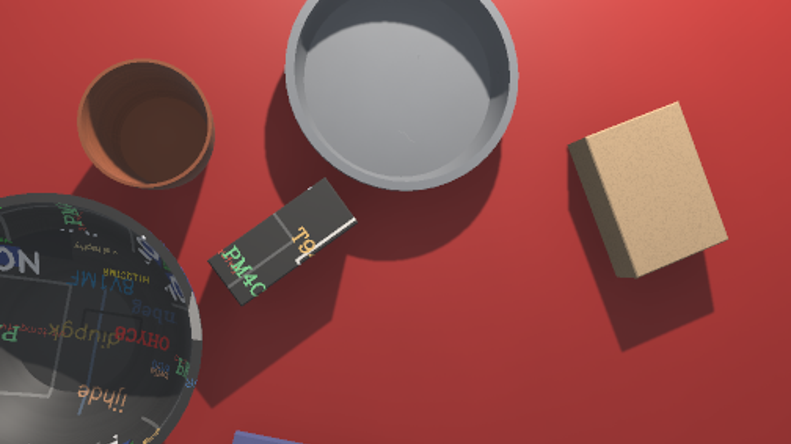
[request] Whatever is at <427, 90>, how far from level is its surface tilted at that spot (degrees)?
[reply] 0
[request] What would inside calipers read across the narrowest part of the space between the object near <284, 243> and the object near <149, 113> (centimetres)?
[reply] 3.9
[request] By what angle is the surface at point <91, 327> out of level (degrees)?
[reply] 0
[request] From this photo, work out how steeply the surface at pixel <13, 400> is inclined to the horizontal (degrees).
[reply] 38
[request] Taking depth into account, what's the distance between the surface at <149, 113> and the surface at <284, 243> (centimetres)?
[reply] 10.9
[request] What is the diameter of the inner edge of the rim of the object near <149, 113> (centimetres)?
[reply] 6.0
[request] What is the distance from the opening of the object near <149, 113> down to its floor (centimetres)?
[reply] 5.1
